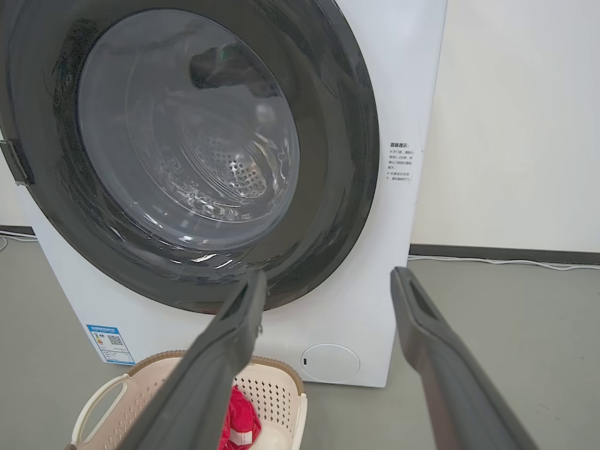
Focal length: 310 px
[request] How much distance separates the camera from the spot at pixel (520, 155) (cm)?
[reply] 86.1 cm.
[request] Of the spot at pixel (79, 324) and the spot at pixel (365, 169), is the latter farther from the camera? Return a boolean.
[reply] False
[request] How much farther into the scene does the spot at pixel (342, 395) lie than the spot at pixel (329, 244) (cm)?
[reply] 15.2 cm.
